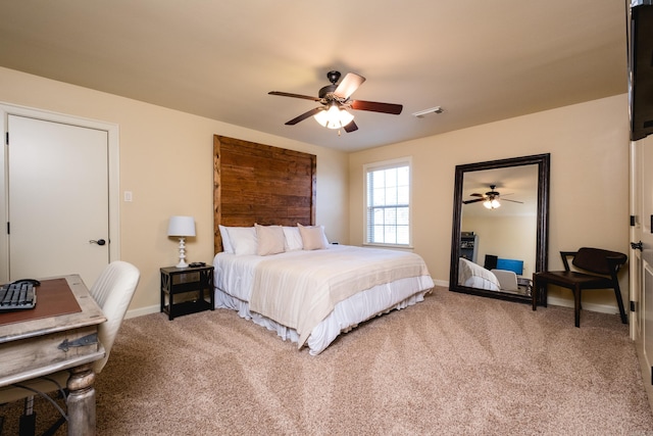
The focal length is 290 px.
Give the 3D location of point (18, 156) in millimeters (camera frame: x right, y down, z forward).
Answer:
(-2879, -573, 2742)

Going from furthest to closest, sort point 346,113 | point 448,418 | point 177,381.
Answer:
point 346,113 > point 177,381 > point 448,418

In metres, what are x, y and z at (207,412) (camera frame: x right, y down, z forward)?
(-0.69, 1.13, 1.71)

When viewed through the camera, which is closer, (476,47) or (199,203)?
(476,47)

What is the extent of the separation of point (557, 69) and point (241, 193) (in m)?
3.87

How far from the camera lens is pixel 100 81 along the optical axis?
2.91m

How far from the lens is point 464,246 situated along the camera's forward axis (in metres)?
4.37

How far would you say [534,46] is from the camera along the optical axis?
7.64ft

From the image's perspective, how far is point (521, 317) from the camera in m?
3.25

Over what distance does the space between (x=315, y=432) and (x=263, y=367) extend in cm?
78

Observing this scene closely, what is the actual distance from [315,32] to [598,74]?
2.73m

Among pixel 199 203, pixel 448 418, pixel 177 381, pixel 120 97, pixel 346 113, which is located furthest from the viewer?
pixel 199 203

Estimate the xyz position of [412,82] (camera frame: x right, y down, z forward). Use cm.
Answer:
(86, -136, 293)

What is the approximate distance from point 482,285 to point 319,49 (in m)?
3.68

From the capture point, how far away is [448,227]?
465 centimetres

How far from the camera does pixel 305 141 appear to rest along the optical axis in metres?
5.12

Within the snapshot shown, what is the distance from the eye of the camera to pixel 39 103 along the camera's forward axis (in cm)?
282

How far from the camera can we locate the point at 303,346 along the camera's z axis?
2.55m

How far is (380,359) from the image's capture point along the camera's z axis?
2.31m

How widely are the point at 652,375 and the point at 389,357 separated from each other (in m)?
1.50

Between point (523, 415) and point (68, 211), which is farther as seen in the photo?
point (68, 211)

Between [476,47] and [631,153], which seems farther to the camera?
[631,153]

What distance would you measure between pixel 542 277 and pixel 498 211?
1.09 meters
